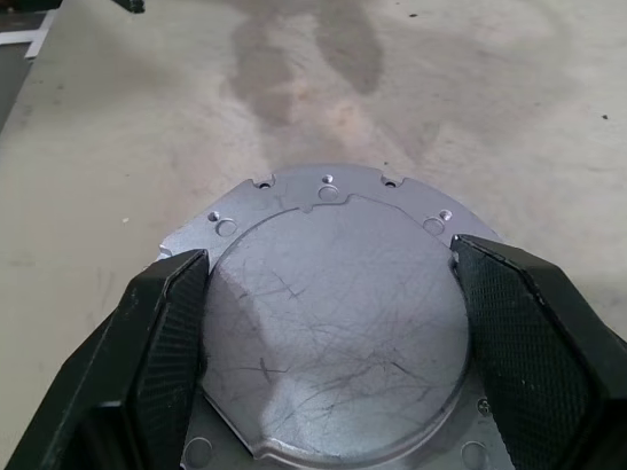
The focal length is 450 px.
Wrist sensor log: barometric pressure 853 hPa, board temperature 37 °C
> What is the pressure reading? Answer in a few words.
853 hPa
> So how far away from us is the point at x=570, y=360 in this picture, in m? Leave out the unit.
0.064
> depth of the lid near x=336, y=322
Answer in m. Leave out the unit.
0.093
> Tell me if the point at x=494, y=158 is beyond 0.2 m from the camera.
nope
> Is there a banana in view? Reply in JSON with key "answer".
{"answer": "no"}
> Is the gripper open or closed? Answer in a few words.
Open, fingers apart
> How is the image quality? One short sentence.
The image is slightly soft but clear enough to see the main shapes.
